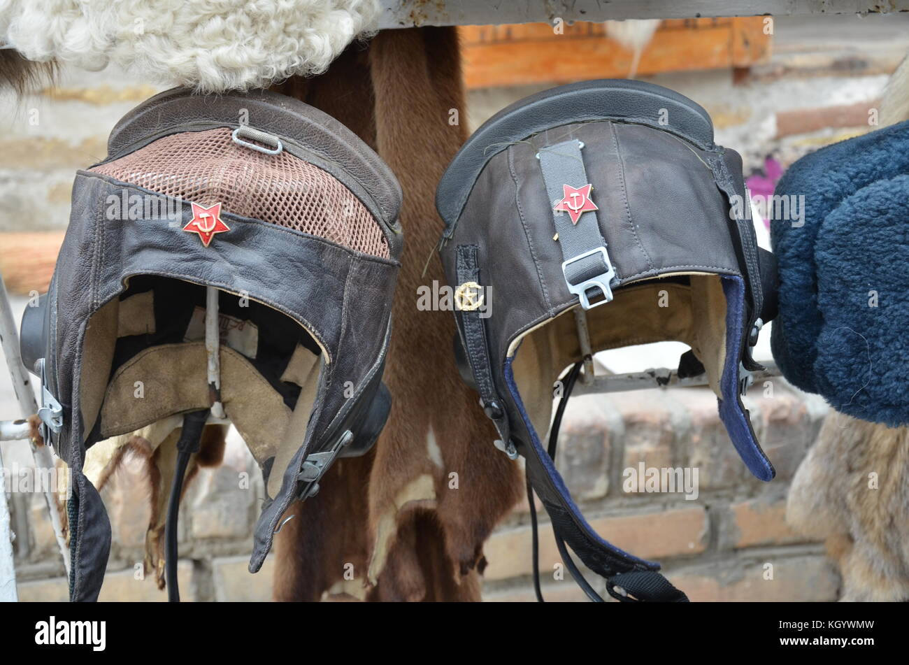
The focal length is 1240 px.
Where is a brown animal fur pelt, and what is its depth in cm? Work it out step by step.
Location: (433, 409)
Edge pixels: (402, 600), (406, 32)
Size in the image = √((406 − 402)² + (600 − 32)²) = 568 px
Physical size ≈ 44.2 cm
Depth = focal length × physical size / size in the image = 1240 × 44.2 / 568 = 96.5 cm
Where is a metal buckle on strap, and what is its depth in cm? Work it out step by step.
Location: (320, 464)
Edge pixels: (300, 498), (349, 430)
Size in the image = √((349 − 300)² + (498 − 430)²) = 84 px
Physical size ≈ 5.6 cm
Depth = focal length × physical size / size in the image = 1240 × 5.6 / 84 = 82.7 cm
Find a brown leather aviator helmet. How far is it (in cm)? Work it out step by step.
Location: (241, 260)
Edge pixels: (84, 598), (306, 107)
Size in the image = √((306 − 84)² + (598 − 107)²) = 539 px
Physical size ≈ 35.7 cm
Depth = focal length × physical size / size in the image = 1240 × 35.7 / 539 = 82.1 cm
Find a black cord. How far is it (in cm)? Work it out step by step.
Location: (530, 491)
Edge pixels: (545, 601), (575, 363)
Size in the image = √((575 − 545)² + (601 − 363)²) = 240 px
Physical size ≈ 19.6 cm
Depth = focal length × physical size / size in the image = 1240 × 19.6 / 240 = 101.3 cm
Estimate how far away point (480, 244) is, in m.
0.86
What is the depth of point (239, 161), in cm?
80.0
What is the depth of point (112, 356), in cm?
91.2
